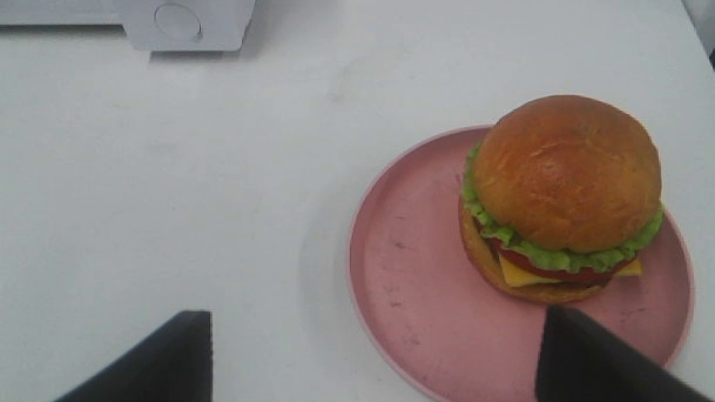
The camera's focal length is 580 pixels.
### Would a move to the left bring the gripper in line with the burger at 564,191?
No

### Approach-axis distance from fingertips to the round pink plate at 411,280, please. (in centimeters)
Roughly 23.8 centimeters

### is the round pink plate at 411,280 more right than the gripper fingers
Yes

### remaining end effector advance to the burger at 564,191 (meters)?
Roughly 0.191 meters

